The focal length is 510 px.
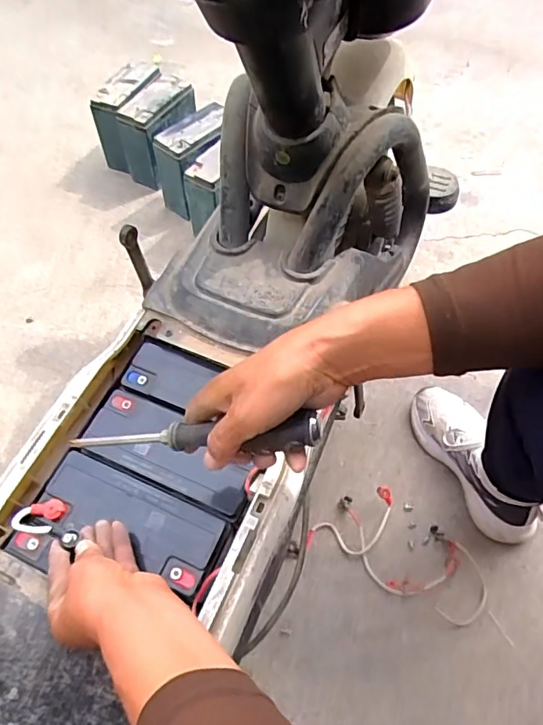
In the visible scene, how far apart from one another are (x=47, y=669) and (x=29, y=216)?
0.952m

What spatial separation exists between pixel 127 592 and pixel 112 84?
40.56 inches

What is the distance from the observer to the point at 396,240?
731 mm

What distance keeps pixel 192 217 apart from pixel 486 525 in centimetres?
76.8

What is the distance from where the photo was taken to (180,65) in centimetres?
136.8

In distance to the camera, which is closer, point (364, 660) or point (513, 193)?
point (364, 660)

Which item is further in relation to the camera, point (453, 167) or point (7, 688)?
point (453, 167)

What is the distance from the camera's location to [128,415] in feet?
1.739

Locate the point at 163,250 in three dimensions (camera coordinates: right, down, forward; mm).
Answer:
(-223, -231, 1060)

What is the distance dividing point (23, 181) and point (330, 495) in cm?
95.7

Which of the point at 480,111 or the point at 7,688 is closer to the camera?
the point at 7,688

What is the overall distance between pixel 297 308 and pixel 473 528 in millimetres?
468

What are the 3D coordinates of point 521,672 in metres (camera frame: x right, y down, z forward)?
(0.328, 0.406, 0.669)

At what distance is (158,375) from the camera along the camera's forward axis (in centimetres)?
55.3

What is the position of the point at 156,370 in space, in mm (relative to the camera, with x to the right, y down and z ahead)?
(-125, 9, 556)

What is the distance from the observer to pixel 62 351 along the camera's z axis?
909 millimetres

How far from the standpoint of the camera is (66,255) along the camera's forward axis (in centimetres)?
103.2

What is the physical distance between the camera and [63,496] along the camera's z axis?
19.19 inches

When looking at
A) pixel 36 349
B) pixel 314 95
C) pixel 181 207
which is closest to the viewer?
pixel 314 95

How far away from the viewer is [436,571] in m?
0.725

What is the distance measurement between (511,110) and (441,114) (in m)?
0.198

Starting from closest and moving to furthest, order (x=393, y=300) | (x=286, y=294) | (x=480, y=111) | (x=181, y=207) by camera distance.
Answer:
(x=393, y=300) → (x=286, y=294) → (x=181, y=207) → (x=480, y=111)

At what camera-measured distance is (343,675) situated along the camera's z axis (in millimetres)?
651
